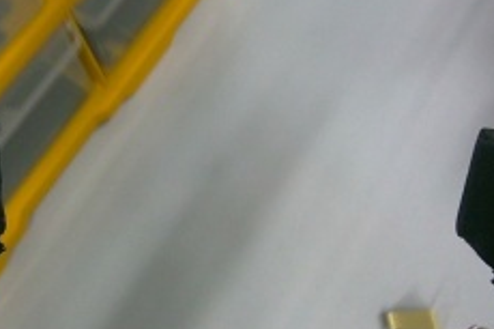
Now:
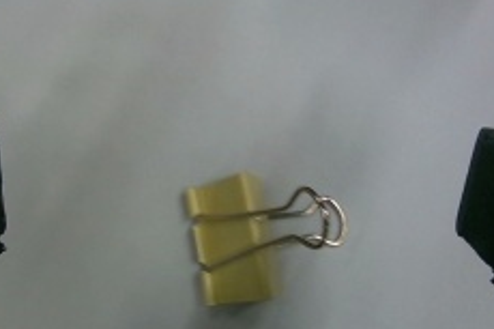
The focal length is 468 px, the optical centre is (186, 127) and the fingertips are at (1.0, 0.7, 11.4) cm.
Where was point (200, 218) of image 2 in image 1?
out of view
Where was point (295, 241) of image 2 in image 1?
out of view
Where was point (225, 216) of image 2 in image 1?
out of view
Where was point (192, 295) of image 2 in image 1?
out of view
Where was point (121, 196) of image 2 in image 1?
[339, 310]
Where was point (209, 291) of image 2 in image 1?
out of view
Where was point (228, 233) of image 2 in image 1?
out of view
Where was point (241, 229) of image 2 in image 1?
out of view
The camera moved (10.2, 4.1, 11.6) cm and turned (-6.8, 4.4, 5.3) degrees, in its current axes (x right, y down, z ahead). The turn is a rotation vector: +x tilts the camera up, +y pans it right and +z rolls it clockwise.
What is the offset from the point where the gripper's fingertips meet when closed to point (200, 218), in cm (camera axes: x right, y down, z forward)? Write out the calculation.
Same point in image 1: out of view, so can't triangulate
Depth ≈ 16.7 cm
Right of the camera = (x − centre x) × depth ÷ focal length = (200 − 186) × 16.7 ÷ 468 = 0.5 cm
Down from the camera = (y − centre y) × depth ÷ focal length = (218 − 127) × 16.7 ÷ 468 = 3.2 cm
From the fingertips = (right, down, depth) − fingertips = (0.5, 3.2, 16.7) − (1.0, 0.7, 11.4) = (-0.5, 2.5, 5.3) cm
Would closing now pinch that exact spot? no
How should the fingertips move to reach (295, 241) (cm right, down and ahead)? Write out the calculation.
Same point in image 1: out of view, so can't triangulate
Depth ≈ 17.2 cm
Right of the camera = (x − centre x) × depth ÷ focal length = (295 − 186) × 17.2 ÷ 468 = 4.0 cm
Down from the camera = (y − centre y) × depth ÷ focal length = (241 − 127) × 17.2 ÷ 468 = 4.2 cm
From the fingertips = (right, down, depth) − fingertips = (4.0, 4.2, 17.2) − (1.0, 0.7, 11.4) = (3.0, 3.5, 5.8) cm
Would closing now pinch that exact spot? no
